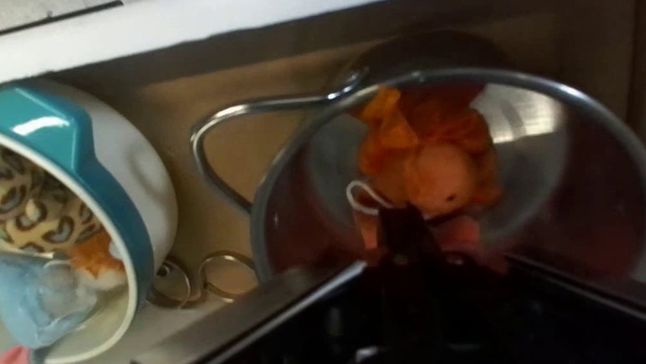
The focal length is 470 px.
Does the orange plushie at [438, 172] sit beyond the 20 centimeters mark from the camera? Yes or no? No
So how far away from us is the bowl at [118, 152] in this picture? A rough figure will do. 20 centimeters from the camera.
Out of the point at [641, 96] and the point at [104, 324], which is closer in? I'd say the point at [641, 96].
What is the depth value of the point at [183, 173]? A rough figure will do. It's about 23 centimeters away.
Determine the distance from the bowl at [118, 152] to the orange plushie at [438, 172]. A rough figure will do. It's about 13 centimeters.
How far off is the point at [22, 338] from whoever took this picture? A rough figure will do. It's 21 centimeters away.
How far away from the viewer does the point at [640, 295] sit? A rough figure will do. 9 centimeters from the camera.
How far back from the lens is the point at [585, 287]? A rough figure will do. About 10 centimeters.
